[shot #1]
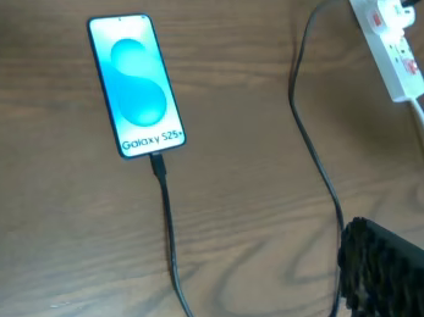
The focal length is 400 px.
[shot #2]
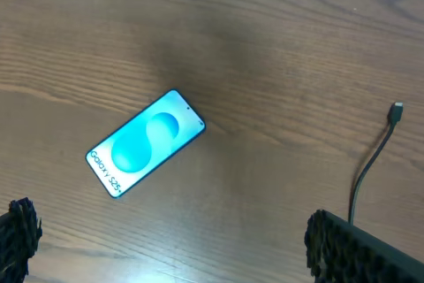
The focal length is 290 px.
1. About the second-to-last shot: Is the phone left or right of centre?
left
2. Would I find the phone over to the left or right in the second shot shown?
left
